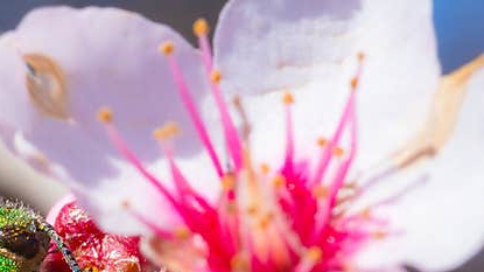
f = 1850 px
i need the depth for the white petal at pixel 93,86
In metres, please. 0.10 metres.
